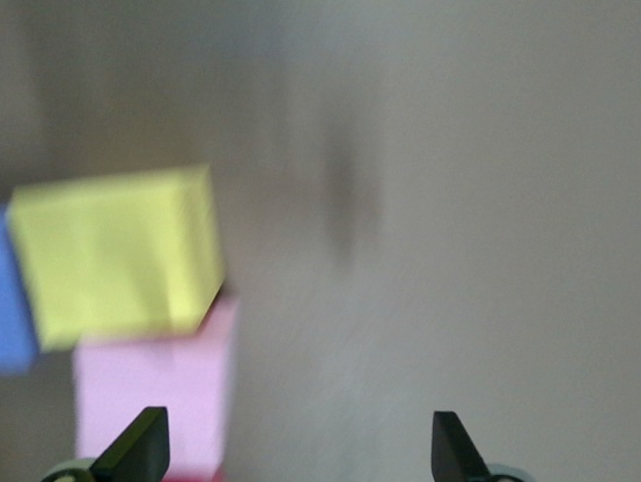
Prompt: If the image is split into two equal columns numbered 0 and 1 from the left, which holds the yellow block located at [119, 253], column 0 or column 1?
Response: column 0

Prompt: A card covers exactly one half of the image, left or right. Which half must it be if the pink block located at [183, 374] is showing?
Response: right

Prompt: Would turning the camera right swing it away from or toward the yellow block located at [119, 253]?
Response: away from

